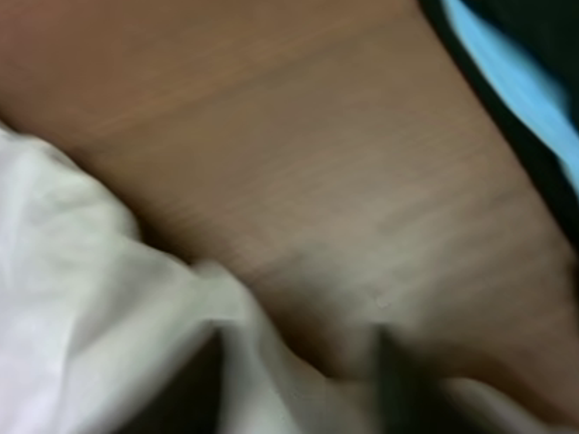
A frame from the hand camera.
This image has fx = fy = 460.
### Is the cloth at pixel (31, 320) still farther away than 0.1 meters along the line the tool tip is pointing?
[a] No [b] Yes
[a] No

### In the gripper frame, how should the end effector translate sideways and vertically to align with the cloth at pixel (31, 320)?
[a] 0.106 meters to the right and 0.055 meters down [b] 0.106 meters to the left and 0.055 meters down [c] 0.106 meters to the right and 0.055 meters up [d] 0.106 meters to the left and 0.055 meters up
[b] 0.106 meters to the left and 0.055 meters down

